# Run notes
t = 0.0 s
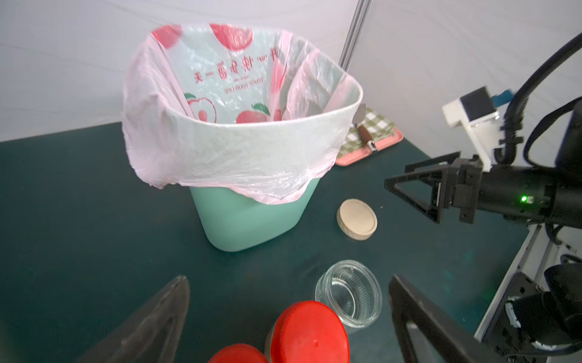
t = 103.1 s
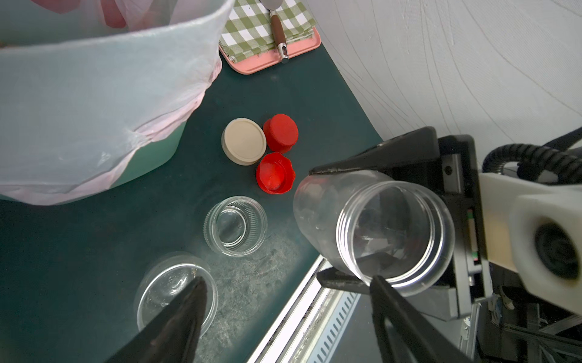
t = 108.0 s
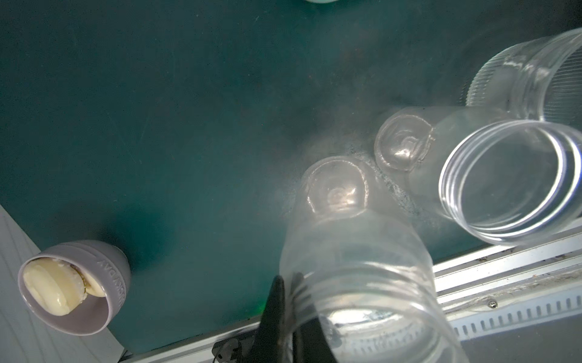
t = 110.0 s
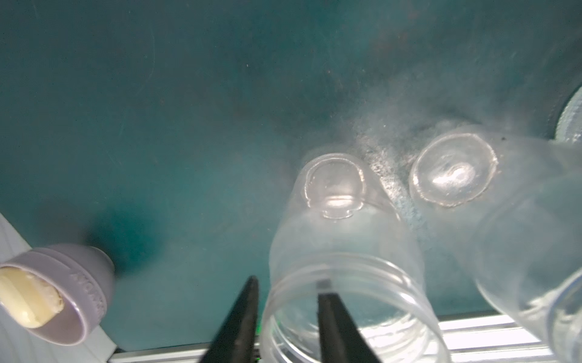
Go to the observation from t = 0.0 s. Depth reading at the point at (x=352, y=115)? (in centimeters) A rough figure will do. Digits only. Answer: 21
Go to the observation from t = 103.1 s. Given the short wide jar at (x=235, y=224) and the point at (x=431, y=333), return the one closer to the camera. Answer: point at (x=431, y=333)
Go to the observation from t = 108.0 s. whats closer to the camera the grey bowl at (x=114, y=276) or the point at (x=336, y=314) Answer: point at (x=336, y=314)
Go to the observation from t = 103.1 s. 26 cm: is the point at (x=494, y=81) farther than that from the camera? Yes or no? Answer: yes
